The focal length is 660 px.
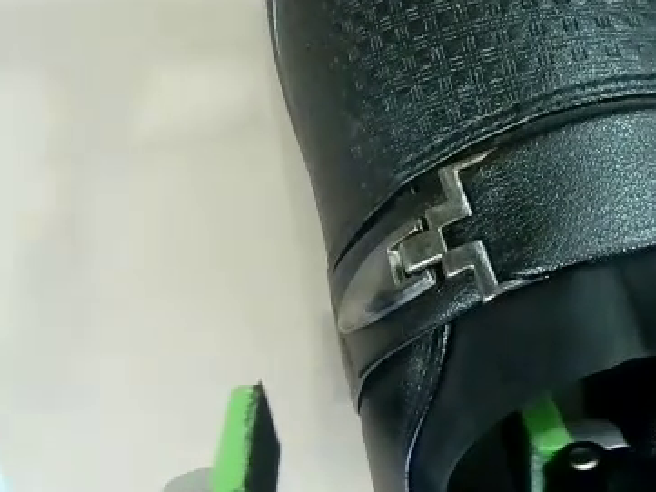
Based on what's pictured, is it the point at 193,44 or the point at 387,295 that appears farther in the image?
the point at 193,44

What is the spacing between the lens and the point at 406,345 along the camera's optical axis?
11.2 cm

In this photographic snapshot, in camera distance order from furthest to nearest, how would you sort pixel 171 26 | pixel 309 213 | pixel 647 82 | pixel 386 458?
pixel 309 213
pixel 171 26
pixel 386 458
pixel 647 82

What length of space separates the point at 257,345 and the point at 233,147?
0.192 ft

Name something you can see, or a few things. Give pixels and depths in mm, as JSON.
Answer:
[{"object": "small silver metal buckle", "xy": [440, 260], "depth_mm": 107}]

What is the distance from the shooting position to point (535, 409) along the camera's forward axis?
113 millimetres

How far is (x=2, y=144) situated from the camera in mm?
157

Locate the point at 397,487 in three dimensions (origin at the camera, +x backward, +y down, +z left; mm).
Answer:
(-120, 46, -13)

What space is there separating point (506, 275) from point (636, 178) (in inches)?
1.01

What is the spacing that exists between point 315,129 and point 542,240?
5.7 centimetres

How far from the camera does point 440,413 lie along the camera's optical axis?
0.11m

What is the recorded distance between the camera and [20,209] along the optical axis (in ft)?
0.54

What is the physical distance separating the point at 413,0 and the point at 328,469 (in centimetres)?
15.5

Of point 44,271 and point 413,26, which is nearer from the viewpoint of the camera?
point 413,26

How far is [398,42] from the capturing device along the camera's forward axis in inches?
4.49

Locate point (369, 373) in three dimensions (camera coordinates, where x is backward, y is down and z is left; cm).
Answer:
(-12.1, 2.4, -0.8)

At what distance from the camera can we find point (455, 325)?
0.346 feet

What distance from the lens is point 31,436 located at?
0.618ft
